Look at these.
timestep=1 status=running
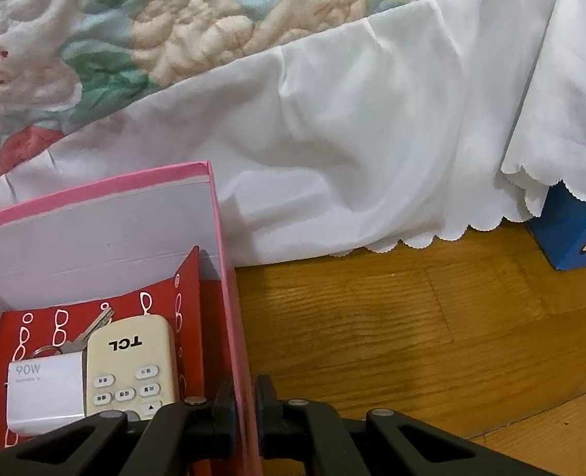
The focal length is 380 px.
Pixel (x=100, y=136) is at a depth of 227 mm.
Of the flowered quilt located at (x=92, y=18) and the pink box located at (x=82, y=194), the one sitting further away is the pink box.
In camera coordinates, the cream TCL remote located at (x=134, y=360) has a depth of 201 mm.
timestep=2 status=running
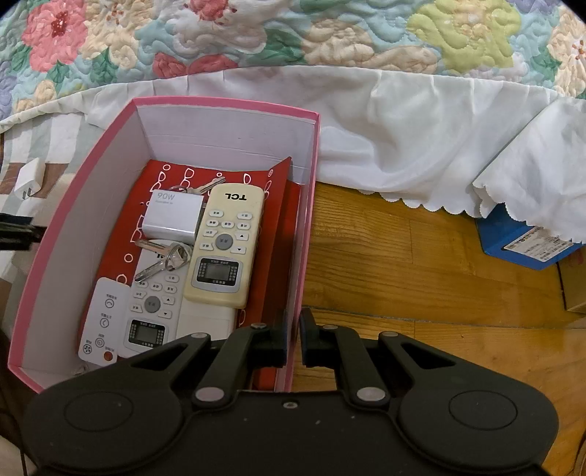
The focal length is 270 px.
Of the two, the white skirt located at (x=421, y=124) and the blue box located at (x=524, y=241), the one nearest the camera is the white skirt.
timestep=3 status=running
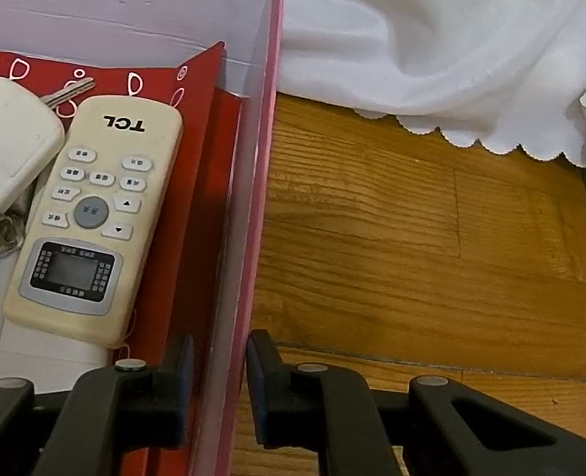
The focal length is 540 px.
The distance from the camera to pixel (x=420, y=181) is 362 mm.
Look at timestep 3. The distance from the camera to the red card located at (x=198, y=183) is 262 mm.
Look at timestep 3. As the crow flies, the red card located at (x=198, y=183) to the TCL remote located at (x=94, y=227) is 56 mm.
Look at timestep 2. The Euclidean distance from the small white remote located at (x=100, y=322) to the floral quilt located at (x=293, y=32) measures 325 mm.
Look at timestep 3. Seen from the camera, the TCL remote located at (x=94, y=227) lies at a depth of 234 mm.
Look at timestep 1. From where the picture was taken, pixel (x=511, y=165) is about 278 mm away.
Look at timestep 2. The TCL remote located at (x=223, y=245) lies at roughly 244 mm from the camera.
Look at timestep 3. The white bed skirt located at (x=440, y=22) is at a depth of 288 mm.
